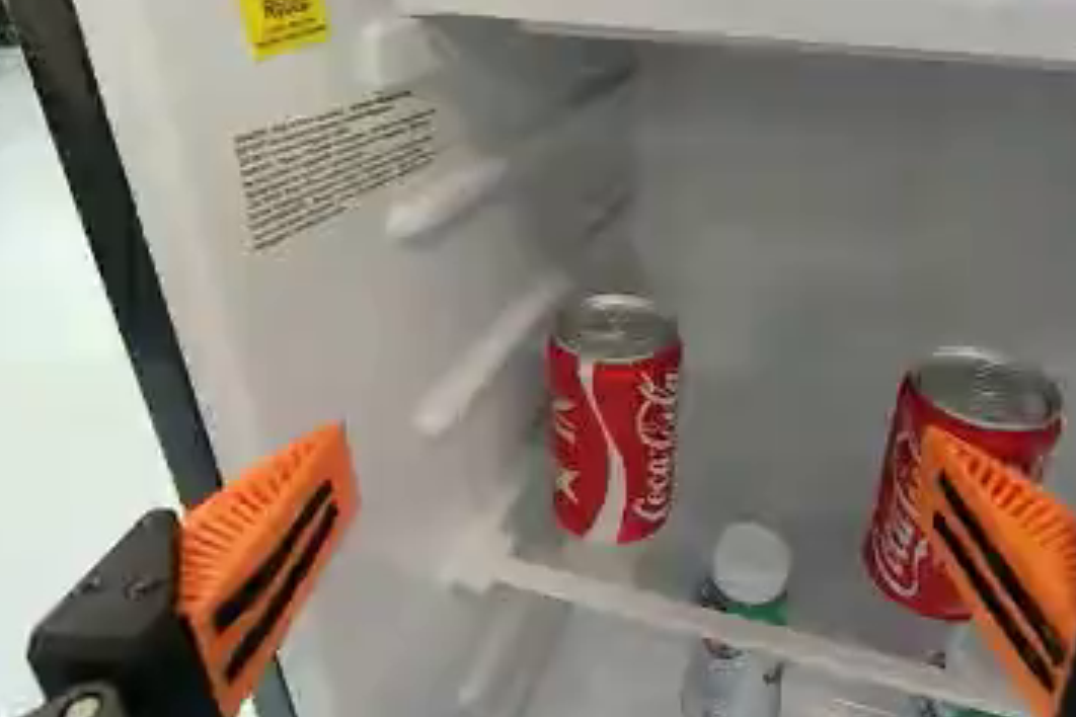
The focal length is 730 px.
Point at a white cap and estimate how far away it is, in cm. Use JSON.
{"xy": [749, 557], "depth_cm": 37.2}
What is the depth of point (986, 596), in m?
0.149
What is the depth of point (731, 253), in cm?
52.4
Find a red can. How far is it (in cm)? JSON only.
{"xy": [615, 350], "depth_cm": 29.5}
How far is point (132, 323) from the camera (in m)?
0.191
